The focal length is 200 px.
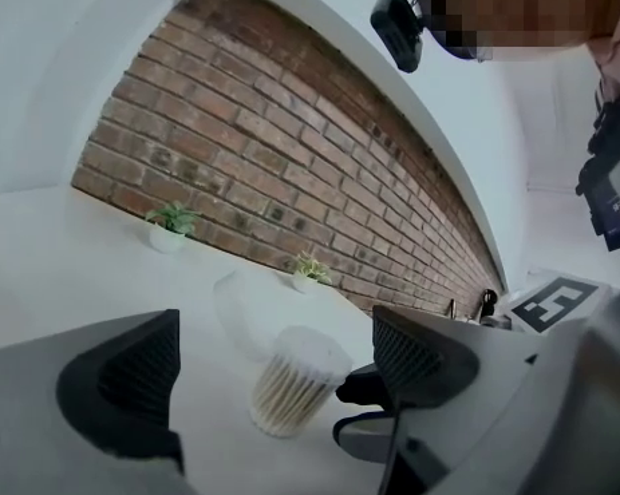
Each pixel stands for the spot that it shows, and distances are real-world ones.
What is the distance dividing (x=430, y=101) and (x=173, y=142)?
784 mm

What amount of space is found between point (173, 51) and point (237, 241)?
1.676ft

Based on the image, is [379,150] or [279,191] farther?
[379,150]

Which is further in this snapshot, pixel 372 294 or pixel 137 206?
pixel 372 294

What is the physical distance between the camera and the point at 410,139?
0.730m

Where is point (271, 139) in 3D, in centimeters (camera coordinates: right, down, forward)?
(-9.5, -27.5, 46.0)

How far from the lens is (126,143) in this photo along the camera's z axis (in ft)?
0.959

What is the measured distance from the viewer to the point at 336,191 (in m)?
0.608

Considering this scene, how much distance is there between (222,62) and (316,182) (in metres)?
0.413

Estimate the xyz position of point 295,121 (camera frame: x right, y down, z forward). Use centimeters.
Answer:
(-3.2, -33.9, 47.6)

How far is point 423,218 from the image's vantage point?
909 mm

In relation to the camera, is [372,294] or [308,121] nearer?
[308,121]

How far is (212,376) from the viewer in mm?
159

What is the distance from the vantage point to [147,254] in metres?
0.262

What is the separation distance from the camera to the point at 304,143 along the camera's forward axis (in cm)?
51.0

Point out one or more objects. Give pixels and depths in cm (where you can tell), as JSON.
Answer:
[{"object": "container", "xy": [297, 383]}, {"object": "lid", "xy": [247, 307], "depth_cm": 30.6}]

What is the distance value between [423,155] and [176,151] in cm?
94.9

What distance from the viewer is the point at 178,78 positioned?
299 mm
